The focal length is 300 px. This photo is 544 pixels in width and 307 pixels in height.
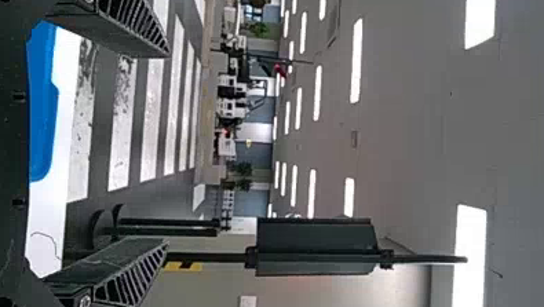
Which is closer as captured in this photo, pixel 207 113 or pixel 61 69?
pixel 61 69

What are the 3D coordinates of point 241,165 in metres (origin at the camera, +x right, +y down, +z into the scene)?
(-1.209, 0.491, 12.065)

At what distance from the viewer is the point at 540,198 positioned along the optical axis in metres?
1.58

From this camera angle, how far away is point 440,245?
2387 millimetres

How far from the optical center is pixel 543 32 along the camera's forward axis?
1613 millimetres

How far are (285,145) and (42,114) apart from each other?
10319 mm

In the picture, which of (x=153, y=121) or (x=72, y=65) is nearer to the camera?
(x=72, y=65)

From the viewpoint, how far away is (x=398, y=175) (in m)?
3.08

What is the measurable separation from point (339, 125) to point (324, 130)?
3.146 feet

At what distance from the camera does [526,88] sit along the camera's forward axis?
5.553 ft

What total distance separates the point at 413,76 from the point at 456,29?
62.4 cm

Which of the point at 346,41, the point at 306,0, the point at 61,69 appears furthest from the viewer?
the point at 306,0

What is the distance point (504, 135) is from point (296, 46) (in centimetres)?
834.2

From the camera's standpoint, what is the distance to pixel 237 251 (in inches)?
95.10

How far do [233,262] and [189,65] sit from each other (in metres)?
4.31

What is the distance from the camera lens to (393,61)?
3.32 meters

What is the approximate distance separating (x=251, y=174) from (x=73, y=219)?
1037.8cm

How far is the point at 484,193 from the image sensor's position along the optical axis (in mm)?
1968

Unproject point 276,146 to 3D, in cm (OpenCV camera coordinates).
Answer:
(17.5, -28.7, 1206.1)

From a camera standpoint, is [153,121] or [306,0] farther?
[306,0]

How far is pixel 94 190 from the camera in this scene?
2125mm

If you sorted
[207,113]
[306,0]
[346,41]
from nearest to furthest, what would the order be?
[346,41] < [207,113] < [306,0]

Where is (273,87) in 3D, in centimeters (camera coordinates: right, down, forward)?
(6.4, -272.5, 1220.8)
